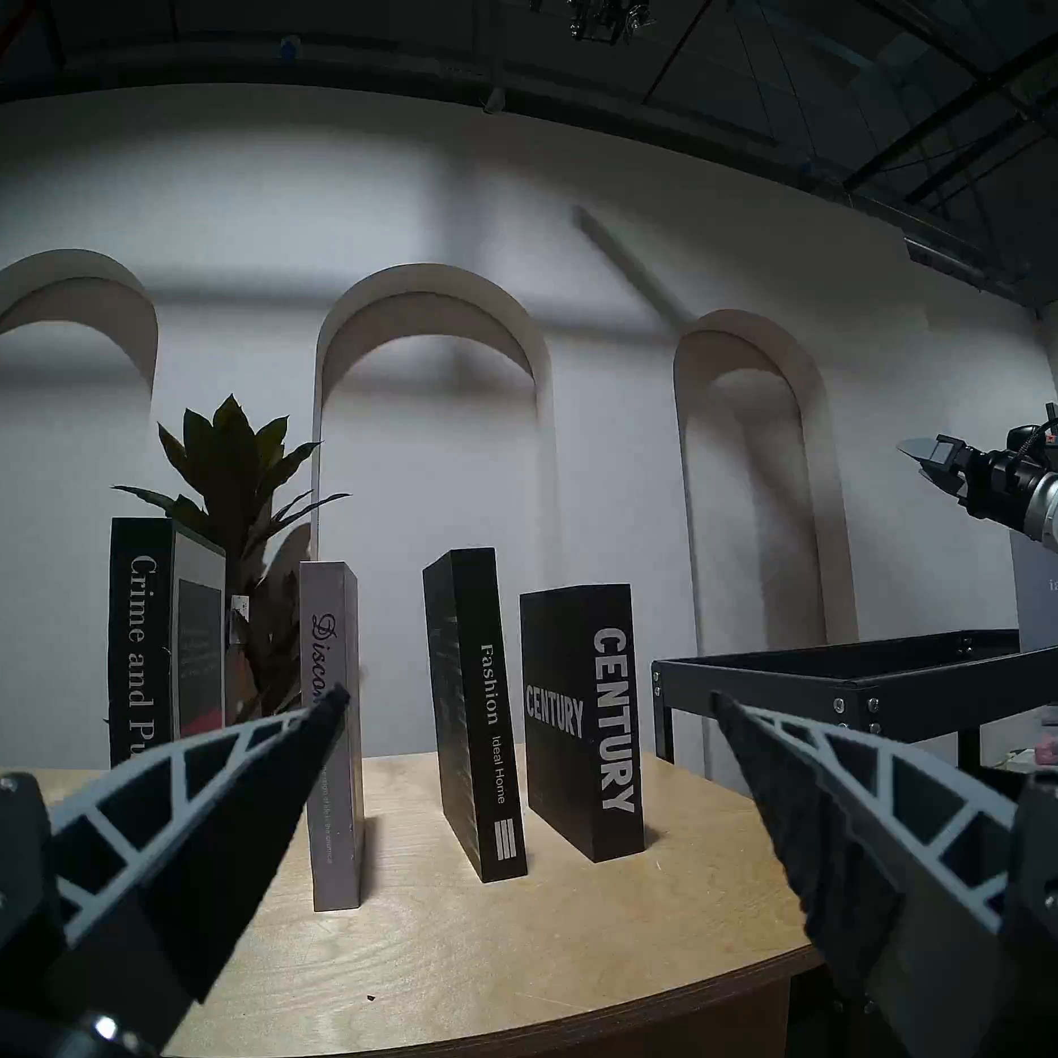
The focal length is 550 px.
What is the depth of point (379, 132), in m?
1.87
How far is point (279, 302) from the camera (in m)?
1.68
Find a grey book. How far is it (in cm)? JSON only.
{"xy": [328, 582], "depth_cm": 37.3}
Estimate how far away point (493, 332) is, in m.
2.09
